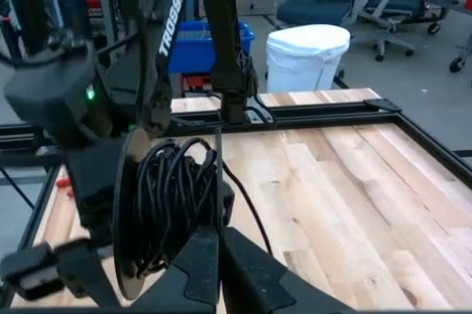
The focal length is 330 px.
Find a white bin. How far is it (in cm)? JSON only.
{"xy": [306, 48], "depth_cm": 164.4}
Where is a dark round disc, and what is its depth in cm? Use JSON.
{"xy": [133, 281], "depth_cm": 12.6}
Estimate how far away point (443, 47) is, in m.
3.334
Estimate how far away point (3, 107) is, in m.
2.480
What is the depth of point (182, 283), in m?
0.066
